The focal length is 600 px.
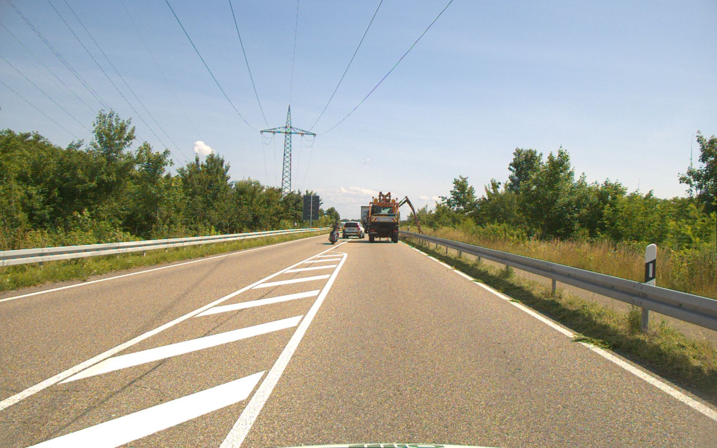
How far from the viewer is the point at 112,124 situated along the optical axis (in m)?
28.4

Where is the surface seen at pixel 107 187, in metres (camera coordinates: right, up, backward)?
(-12.05, 1.47, -28.31)

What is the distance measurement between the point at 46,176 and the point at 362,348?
24.2m

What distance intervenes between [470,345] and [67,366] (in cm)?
458

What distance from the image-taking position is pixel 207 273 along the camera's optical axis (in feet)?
55.6

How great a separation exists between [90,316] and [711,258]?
476 inches

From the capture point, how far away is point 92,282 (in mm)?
14189

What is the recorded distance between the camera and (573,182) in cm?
4289

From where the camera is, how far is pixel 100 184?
2777 cm

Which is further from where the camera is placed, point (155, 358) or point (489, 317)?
point (489, 317)

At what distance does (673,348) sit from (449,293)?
20.9ft

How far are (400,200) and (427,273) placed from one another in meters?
33.8

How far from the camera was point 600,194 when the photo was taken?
37.5 metres

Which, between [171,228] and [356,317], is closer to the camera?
[356,317]

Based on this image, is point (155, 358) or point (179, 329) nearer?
point (155, 358)

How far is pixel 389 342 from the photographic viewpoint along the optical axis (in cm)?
776

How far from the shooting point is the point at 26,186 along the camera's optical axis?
26066mm

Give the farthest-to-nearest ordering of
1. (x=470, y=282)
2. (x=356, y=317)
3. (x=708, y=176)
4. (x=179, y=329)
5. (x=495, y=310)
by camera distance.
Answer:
(x=708, y=176) → (x=470, y=282) → (x=495, y=310) → (x=356, y=317) → (x=179, y=329)

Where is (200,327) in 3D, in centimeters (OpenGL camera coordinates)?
(-236, -146, -866)

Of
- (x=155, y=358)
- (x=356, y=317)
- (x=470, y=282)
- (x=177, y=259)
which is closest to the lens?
(x=155, y=358)

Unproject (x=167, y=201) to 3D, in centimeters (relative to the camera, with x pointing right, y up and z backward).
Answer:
(-1150, 108, -3515)

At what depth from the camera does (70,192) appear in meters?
27.2

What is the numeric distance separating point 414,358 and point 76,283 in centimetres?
1014
